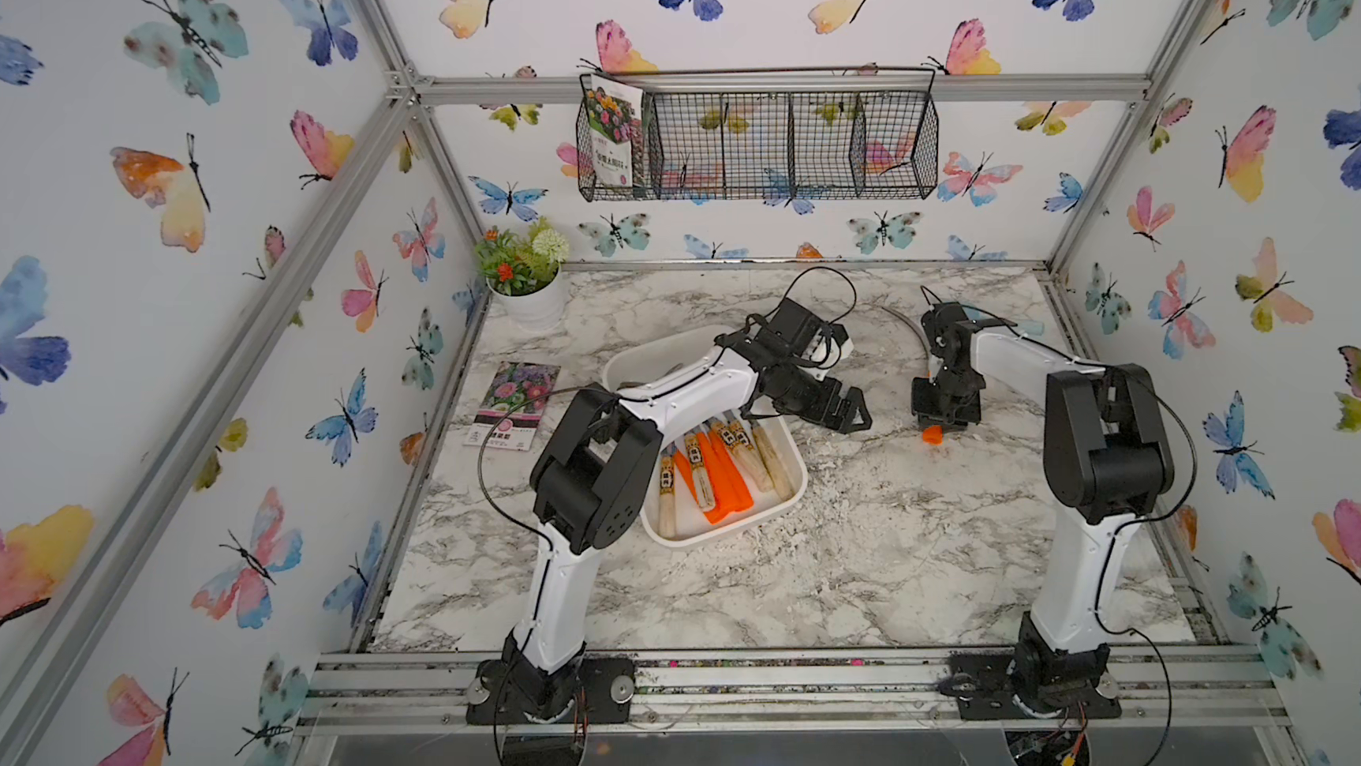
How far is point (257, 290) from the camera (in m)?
0.665
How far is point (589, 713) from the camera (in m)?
0.736
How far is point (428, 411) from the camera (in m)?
1.052
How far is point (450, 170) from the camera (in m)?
1.062
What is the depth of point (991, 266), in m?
1.252
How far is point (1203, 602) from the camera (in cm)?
86.4
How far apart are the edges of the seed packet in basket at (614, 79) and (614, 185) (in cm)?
15.9
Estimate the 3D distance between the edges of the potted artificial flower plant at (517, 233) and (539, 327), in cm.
18.0
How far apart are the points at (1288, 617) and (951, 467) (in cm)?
43.0
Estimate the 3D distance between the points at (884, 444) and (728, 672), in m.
0.411
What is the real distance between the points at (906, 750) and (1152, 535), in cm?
50.1
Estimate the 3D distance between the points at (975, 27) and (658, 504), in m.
0.870
